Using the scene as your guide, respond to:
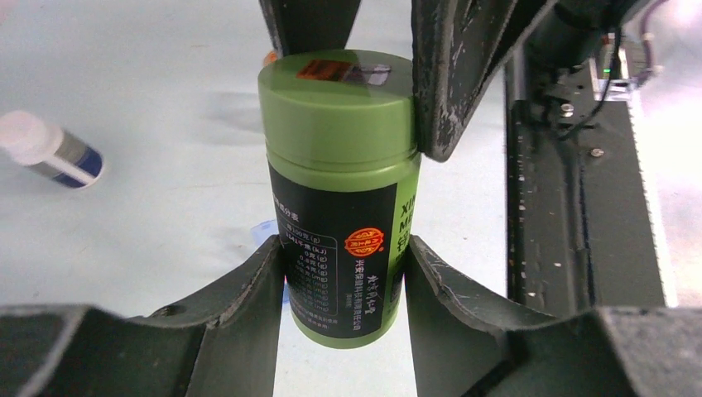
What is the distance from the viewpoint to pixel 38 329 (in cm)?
3.4

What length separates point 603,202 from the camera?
1.130 feet

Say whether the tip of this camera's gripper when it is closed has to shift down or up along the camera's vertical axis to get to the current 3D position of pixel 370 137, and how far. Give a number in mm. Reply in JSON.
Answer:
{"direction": "up", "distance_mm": 34}

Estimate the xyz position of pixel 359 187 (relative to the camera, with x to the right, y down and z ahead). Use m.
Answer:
(0.002, -0.003, 0.097)

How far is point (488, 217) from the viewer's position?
352 millimetres

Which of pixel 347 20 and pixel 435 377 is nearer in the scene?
pixel 435 377

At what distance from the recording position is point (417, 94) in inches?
3.47

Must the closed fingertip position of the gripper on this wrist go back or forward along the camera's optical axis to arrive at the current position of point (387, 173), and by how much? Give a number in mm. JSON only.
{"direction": "back", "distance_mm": 52}

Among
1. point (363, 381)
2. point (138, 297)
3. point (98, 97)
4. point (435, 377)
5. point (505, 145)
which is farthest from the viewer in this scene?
point (98, 97)

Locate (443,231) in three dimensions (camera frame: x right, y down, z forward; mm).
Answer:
(88, 33, 349)

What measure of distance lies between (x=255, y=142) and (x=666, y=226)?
0.424m

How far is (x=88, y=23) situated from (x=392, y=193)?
606mm

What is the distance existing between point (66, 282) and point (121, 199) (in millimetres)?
96

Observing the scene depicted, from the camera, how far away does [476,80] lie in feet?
0.297

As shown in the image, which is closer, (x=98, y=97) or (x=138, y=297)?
(x=138, y=297)

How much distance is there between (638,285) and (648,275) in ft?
0.046

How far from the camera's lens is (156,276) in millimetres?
351

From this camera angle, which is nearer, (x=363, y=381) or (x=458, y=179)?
(x=363, y=381)

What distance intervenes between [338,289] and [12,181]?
502 mm

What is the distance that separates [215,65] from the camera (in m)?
0.452

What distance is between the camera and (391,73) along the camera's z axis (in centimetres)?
10.1

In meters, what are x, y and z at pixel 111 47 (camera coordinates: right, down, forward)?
(-0.328, -0.205, 0.478)

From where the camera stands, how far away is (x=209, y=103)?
1.408ft

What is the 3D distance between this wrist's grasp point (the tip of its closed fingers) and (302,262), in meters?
0.033

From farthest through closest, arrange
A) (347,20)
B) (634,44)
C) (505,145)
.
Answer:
(634,44)
(505,145)
(347,20)

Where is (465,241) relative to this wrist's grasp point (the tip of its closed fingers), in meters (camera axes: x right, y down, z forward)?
(0.110, 0.022, 0.195)

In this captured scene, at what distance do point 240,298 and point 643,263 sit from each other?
376mm
